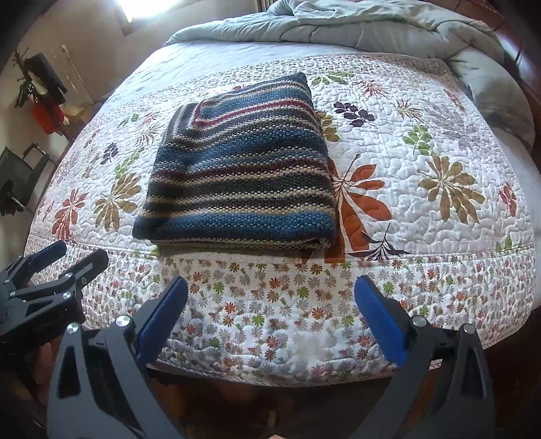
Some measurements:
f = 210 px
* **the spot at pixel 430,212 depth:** 23 cm
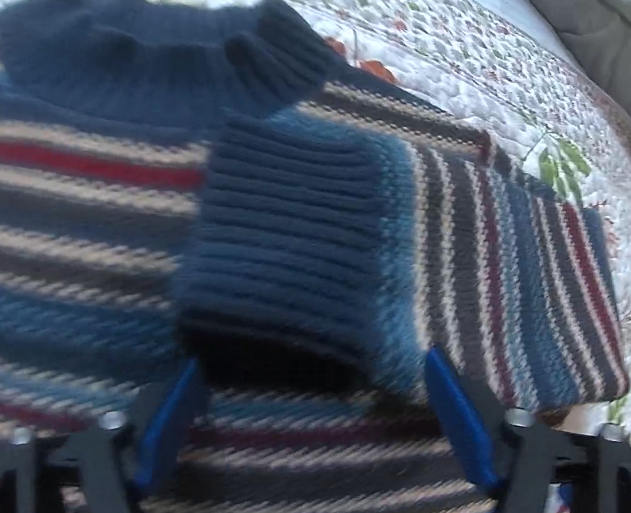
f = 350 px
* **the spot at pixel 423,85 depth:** 23 cm
